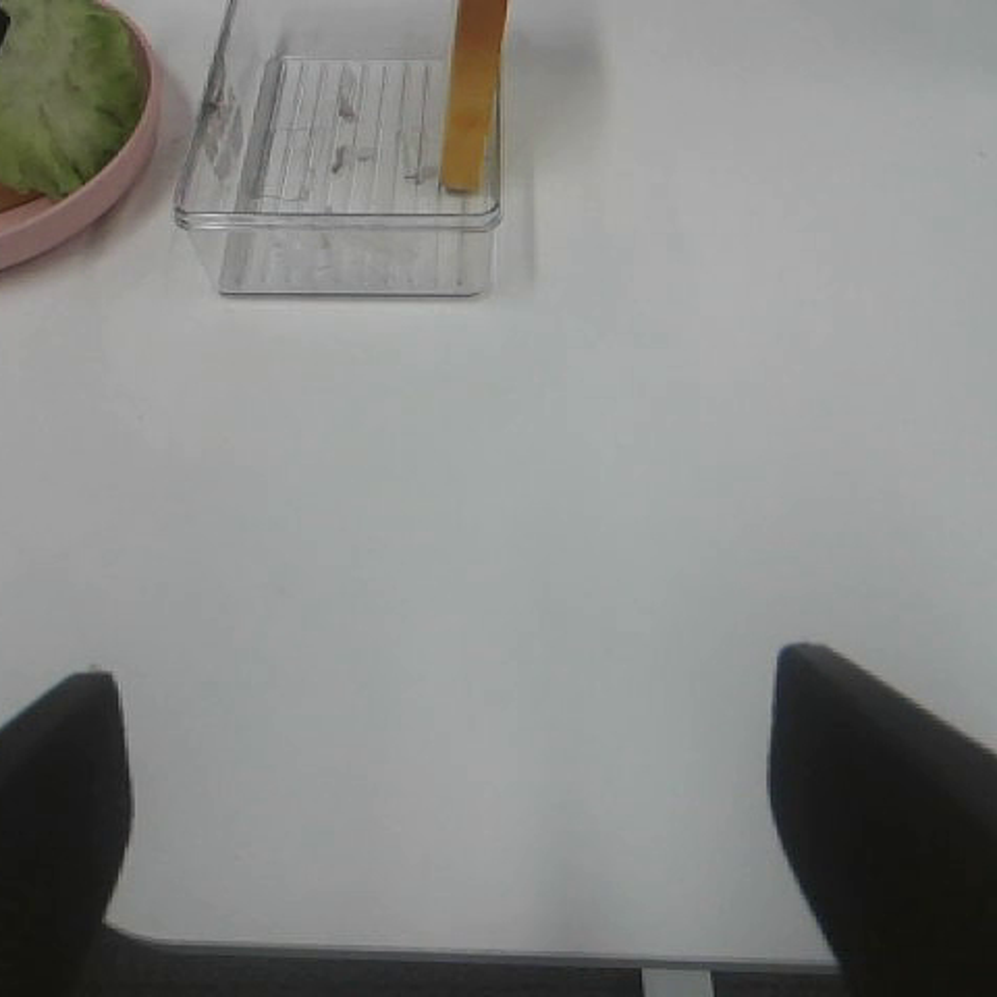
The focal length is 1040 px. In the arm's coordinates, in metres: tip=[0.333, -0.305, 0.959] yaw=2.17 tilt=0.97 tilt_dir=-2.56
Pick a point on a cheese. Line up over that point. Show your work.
Cheese: at (468, 50)
Going straight down, the gripper lands: below the image
Error right in the image ~ 0.022 m
Error up in the image ~ 0.334 m
Image right, in the arm's axes = (cos(yaw), sin(yaw)) = (cos(2.17), sin(2.17)) = (-0.564, 0.826)
Image up, in the arm's axes = (-sin(yaw), cos(yaw)) = (-0.826, -0.564)
Move = error right * image right + error up * image up = 0.022 * (-0.564, 0.826) + 0.334 * (-0.826, -0.564) = (-0.288, -0.170) m
New position = tip + move = (0.333, -0.305) + (-0.288, -0.170) = (0.045, -0.475) m
Distance to move = sqrt((-0.288)**2 + (-0.170)**2) = 0.334 m
Already lined up (within 0.02 m)? 0.334 >= 0.02, so no
